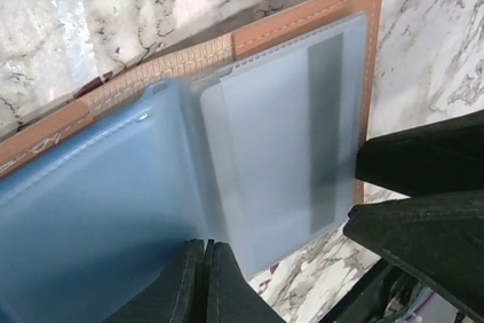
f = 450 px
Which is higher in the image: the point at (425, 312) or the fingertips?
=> The fingertips.
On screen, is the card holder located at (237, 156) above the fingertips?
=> Yes.
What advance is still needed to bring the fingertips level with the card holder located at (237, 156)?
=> 0.017 m.
